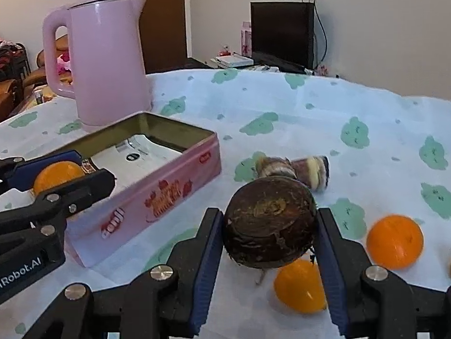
Prompt: I'm curious how wide the dark brown round fruit @ (269, 228) is.
Response: approx. 1.4 inches

Prompt: The dark brown round fruit @ (269, 228) — depth?
Response: approx. 4.0 inches

